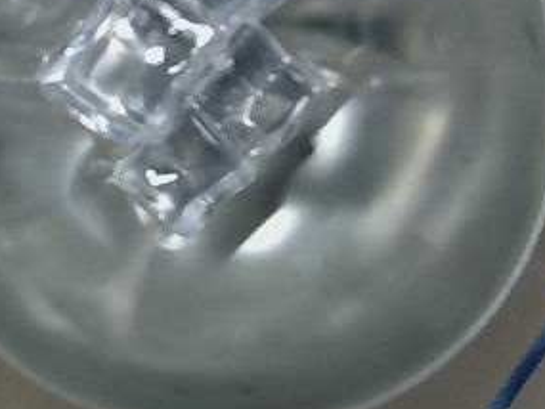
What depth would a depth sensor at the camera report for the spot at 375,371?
13.6 cm, roughly.

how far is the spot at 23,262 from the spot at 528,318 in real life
About 33.8 cm, straight-line.

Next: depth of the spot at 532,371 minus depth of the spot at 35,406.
Close to 7.4 cm.

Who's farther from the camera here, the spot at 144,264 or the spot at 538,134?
The spot at 538,134 is deeper.

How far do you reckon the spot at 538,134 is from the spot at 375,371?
My estimate is 7.7 cm.

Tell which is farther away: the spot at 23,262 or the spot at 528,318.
The spot at 528,318 is further away.

